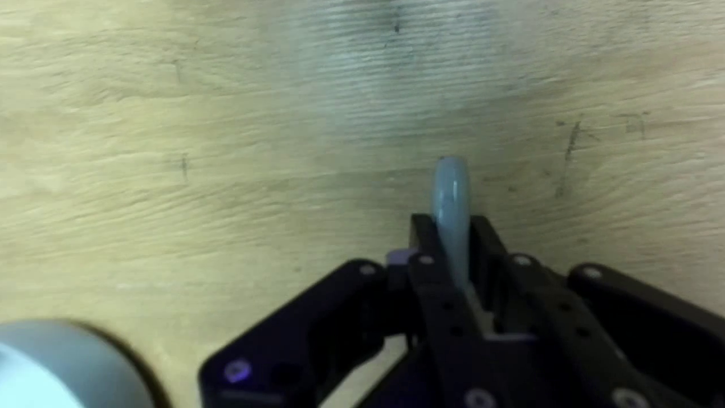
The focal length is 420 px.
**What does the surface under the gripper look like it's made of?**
It looks like wood, or something with a wood-grain finish.

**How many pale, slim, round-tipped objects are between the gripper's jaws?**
Just one

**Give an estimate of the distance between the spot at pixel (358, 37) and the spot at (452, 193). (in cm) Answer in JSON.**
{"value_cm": 13.2}

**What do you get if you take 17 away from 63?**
46

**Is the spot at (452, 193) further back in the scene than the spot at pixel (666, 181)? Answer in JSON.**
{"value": false}

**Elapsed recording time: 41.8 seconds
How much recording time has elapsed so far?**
The elapsed recording time is 41.8 seconds.

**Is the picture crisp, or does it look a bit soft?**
It looks rather soft and blurry, especially around the edges of things.

